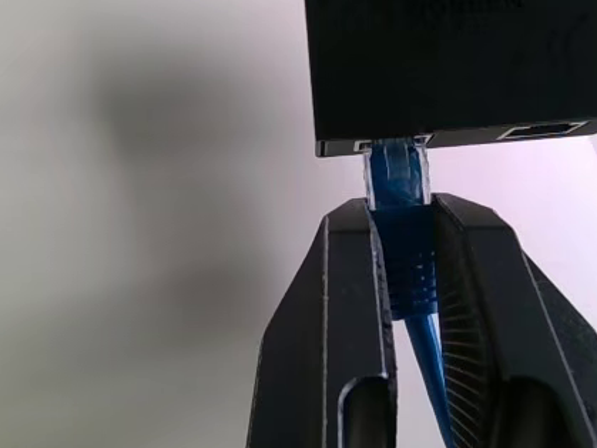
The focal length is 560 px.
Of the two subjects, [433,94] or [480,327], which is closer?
[480,327]

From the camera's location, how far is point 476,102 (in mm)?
86

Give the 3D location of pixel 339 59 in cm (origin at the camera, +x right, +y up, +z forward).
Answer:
(0.7, 2.7, 9.0)

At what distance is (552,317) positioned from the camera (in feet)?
0.219

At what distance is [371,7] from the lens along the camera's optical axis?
0.089 meters

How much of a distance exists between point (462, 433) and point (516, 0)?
65 millimetres

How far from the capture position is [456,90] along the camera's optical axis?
0.284ft

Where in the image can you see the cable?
(402, 221)

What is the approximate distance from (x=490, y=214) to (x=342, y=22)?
39 mm

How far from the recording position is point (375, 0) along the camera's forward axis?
0.089 metres

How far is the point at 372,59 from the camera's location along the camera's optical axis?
8.9 cm

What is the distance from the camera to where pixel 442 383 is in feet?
0.302

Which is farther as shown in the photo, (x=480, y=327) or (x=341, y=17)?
(x=341, y=17)

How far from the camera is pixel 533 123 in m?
0.086

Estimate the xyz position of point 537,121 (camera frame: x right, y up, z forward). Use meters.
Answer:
(0.037, 0.016, 0.086)

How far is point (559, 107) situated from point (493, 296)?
37mm
